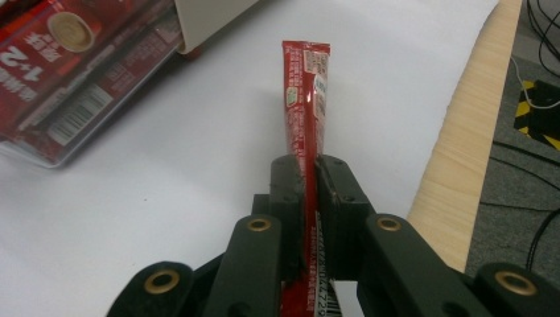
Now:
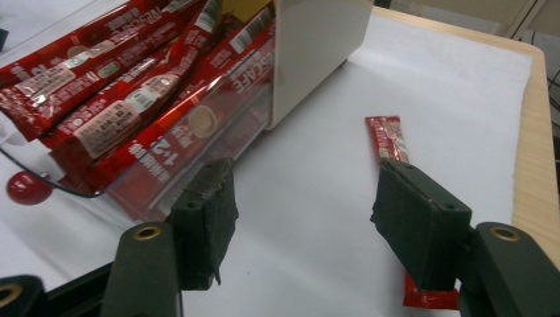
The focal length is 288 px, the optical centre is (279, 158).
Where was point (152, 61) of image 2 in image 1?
out of view
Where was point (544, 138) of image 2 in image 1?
[498, 71]
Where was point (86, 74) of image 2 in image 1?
out of view
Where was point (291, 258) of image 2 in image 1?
[192, 184]
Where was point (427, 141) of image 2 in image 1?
[365, 71]
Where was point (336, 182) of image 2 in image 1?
[255, 111]
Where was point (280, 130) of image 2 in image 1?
[207, 56]
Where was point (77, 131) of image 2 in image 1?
out of view
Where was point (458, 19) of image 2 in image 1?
out of view
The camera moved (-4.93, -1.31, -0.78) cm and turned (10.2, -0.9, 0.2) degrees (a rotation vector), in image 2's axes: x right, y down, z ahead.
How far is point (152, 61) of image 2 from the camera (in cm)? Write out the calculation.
In image 1: out of view, so can't triangulate
Estimated depth: about 18.2 cm
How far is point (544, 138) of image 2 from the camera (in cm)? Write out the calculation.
In image 1: (498, 71)
Lens distortion: small
Corrected for the turn = (498, 71) rotated by (-10.2, 0.9, -0.2) degrees = (497, 123)
Disparity in x = 497 - 544 = -47 px
Pixels from centre = 497 - 279 = 218 px
Depth = (focal length * move right - pixels from centre * move ahead) / disparity = (288 * (-4.93) - 218 * (-0.78)) / (-47) = (-1419.84 - (-170.04)) / (-47) = -1249.8 / (-47) = 26.6 cm
